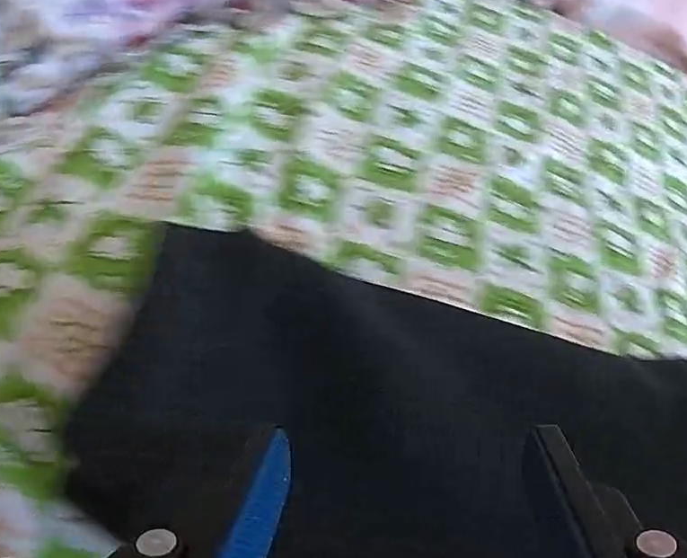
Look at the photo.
**Estimate the distance from the camera to the surface at (593, 545).**
7.2 centimeters

**Work out how far the surface at (224, 113) is from the surface at (625, 0).**
44.4 centimeters

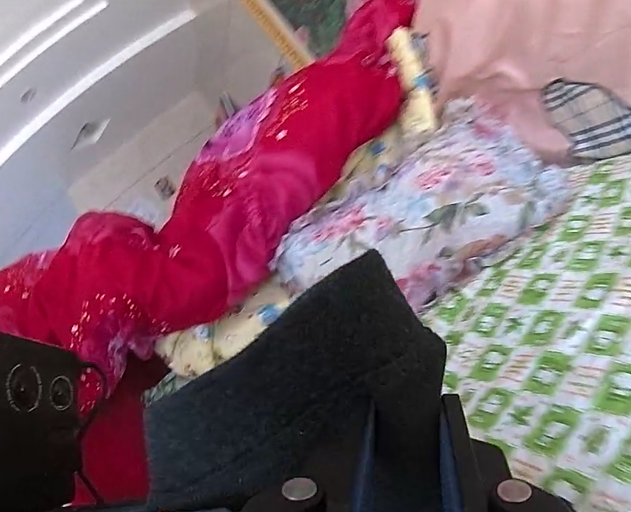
**Estimate the distance from the camera to the surface at (371, 283).**
11.7 centimeters

**Work out how far the surface at (333, 28) is from the surface at (413, 402).**
134.0 centimeters

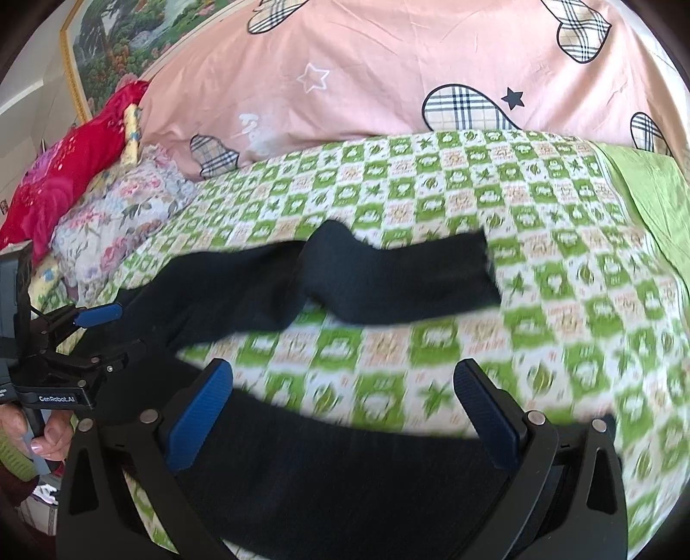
**Estimate the distance from the camera to the surface at (525, 232).**
23.5 centimeters

**Work out how far the surface at (361, 500) is from the surface at (183, 474).**
15.4 centimeters

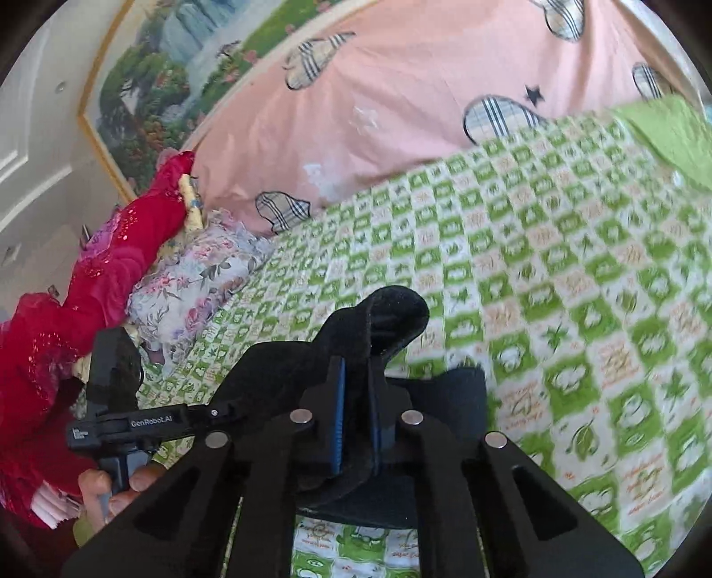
**Estimate the distance from the camera to the surface at (373, 148).**
50.5 centimeters

**Work out how far the surface at (152, 168) is from the surface at (545, 365).**
152.9 centimeters

